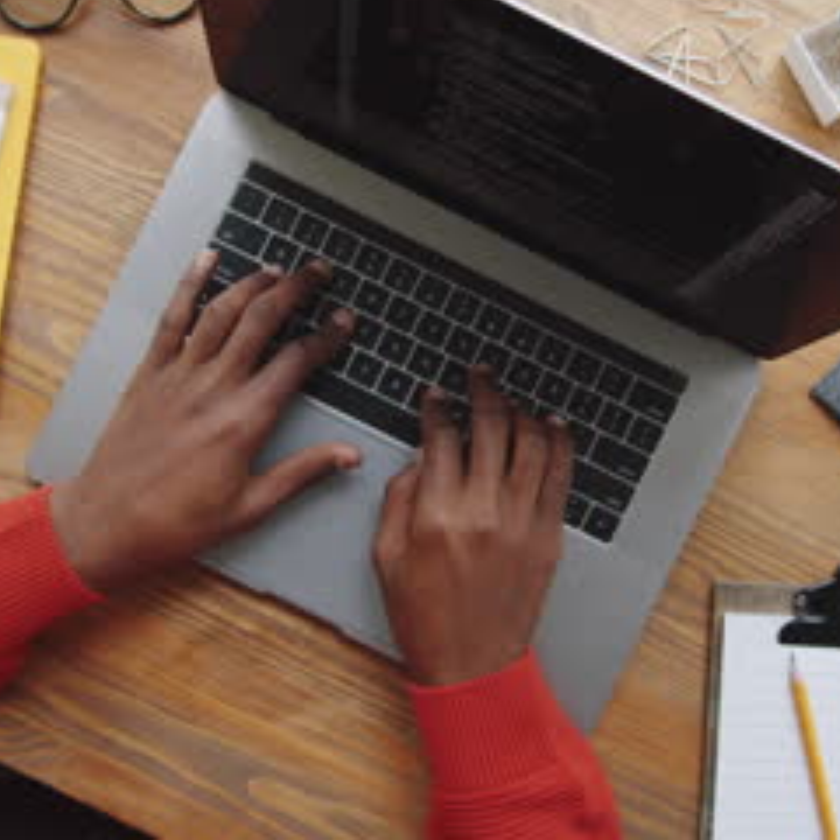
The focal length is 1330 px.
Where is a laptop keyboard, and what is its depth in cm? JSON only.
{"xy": [449, 341], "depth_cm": 73.0}
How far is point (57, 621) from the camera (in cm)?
72.3
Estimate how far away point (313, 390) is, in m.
0.731
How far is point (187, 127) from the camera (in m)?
0.757
